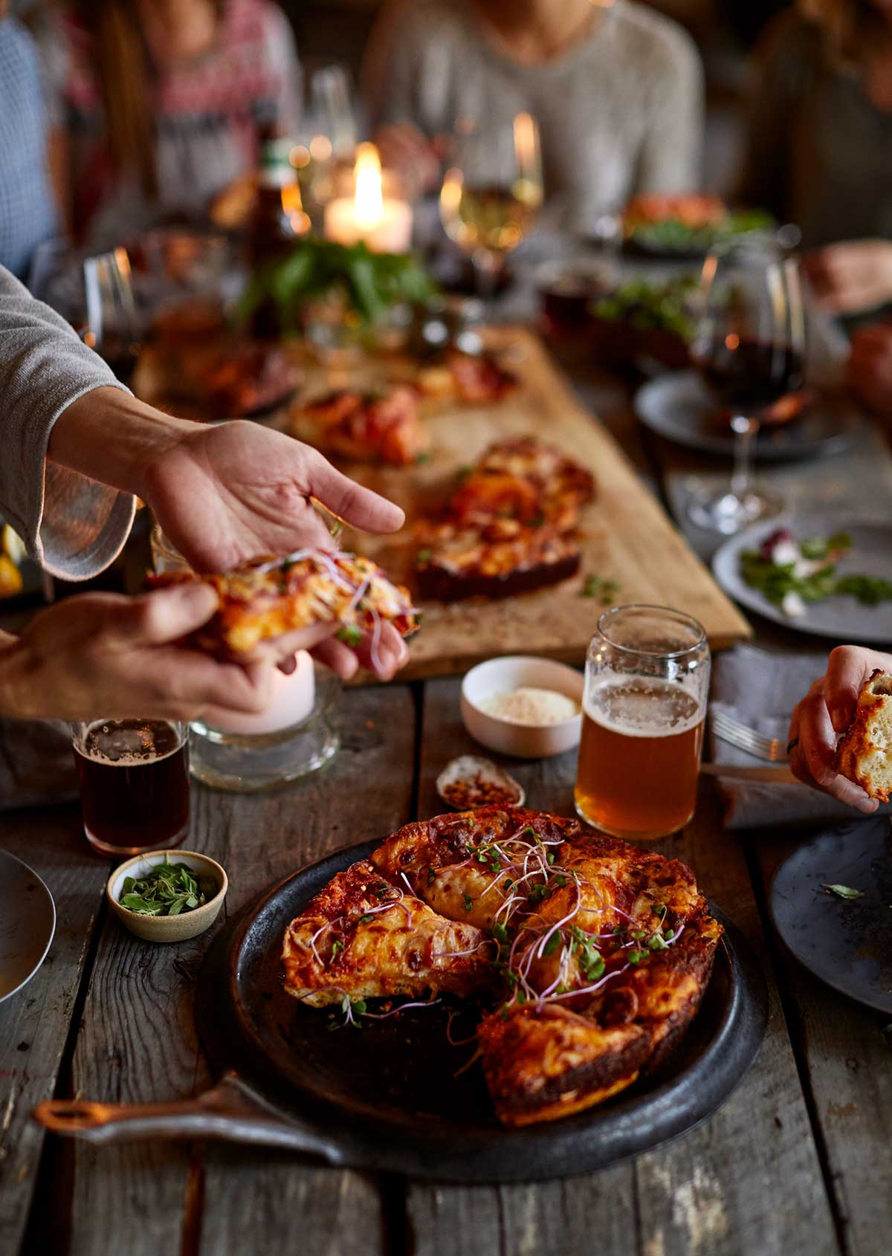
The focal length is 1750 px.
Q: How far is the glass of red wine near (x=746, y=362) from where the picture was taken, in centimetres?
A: 136.9cm
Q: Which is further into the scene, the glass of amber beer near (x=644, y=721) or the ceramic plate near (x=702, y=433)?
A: the ceramic plate
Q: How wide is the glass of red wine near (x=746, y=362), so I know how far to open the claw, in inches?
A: 3.4in
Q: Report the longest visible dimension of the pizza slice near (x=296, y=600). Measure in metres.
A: 0.130m
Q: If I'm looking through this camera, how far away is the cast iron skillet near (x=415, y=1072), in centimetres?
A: 85.8cm
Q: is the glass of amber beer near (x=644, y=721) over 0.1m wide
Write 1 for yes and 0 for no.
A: 0
